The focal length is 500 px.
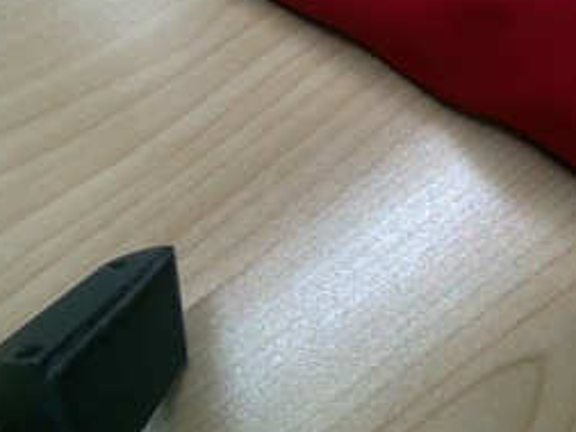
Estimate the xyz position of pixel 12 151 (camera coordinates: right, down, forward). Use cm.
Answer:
(-6.8, -1.6, 13.6)

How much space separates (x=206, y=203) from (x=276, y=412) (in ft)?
0.168

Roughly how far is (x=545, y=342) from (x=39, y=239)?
113 millimetres

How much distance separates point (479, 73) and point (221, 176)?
71 mm

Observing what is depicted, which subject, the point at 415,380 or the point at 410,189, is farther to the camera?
the point at 410,189

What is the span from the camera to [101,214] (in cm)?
12.3

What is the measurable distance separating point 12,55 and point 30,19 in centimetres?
1.5

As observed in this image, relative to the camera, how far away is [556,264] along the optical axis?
0.334 feet

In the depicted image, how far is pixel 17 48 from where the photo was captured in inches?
6.14

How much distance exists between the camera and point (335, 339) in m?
0.100

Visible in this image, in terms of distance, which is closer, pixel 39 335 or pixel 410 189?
pixel 39 335

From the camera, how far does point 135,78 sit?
5.69 inches

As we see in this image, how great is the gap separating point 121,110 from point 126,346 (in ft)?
0.271

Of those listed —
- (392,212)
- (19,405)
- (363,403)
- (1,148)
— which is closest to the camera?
(19,405)

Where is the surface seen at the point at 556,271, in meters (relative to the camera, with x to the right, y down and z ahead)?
(0.059, 0.012, 0.101)

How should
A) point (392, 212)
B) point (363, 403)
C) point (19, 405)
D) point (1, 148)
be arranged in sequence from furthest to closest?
1. point (1, 148)
2. point (392, 212)
3. point (363, 403)
4. point (19, 405)

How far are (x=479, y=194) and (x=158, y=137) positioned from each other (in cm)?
8.1

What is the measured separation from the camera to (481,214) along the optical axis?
0.110 meters

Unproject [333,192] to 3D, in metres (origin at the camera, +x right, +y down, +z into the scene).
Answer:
(0.011, -0.006, 0.118)

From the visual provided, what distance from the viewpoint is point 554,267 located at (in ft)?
0.333

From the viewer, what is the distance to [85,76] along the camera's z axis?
0.147 meters

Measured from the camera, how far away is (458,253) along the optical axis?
0.106 meters

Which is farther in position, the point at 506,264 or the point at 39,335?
the point at 506,264
